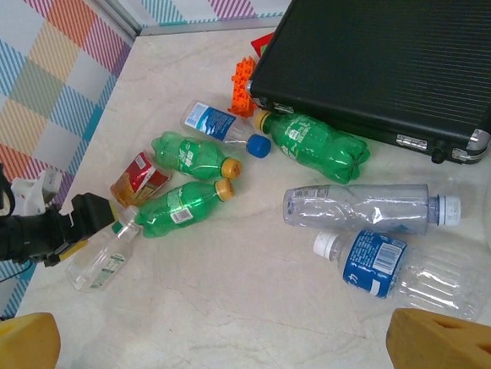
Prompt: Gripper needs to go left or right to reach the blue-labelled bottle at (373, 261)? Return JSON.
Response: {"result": "right"}

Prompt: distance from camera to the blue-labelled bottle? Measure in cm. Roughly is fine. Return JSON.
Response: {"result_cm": 33}

